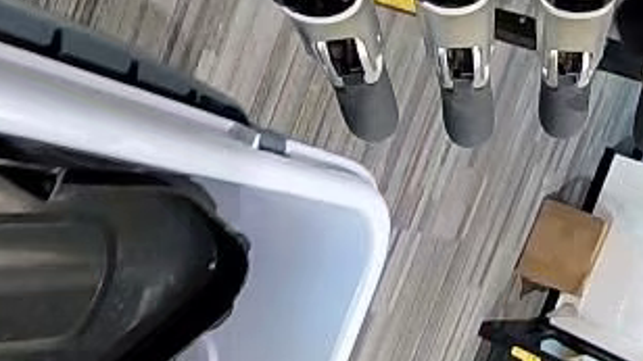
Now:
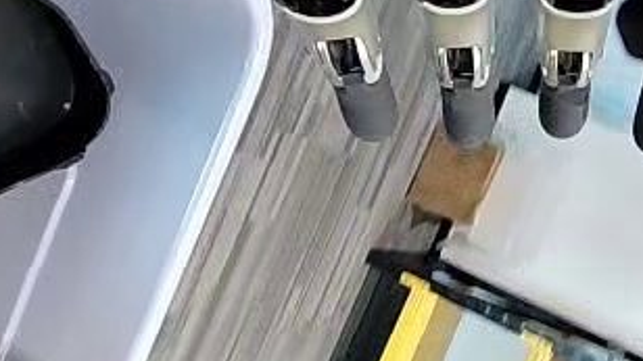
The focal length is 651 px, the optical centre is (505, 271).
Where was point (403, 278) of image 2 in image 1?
[514, 351]
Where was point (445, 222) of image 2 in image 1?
[554, 291]
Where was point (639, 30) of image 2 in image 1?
on the gripper
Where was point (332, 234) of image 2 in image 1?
[447, 314]
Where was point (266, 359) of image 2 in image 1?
out of view
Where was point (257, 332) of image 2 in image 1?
out of view
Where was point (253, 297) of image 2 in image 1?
out of view
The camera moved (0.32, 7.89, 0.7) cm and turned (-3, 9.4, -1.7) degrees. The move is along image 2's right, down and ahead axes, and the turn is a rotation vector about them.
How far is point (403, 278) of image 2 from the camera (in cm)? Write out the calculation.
Same point in image 1: (514, 351)
Lens distortion: small
Without the rotation = (514, 351) rotated by (3, -9.4, 1.7) degrees = (405, 316)
Shift in y = 316 - 278 = 38 px
Pixels from centre = 316 - 271 = 45 px
Depth = (focal length * move down - pixels from centre * move ahead) / shift = (651 * 7.89 - 45 * 0.7) / 38 = (5136.39 - 31.5) / 38 = 5104.89 / 38 = 134.3 cm
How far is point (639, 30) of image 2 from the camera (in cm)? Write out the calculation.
Same point in image 1: it moves with the camera, so can't triangulate
Depth: about 6.6 cm
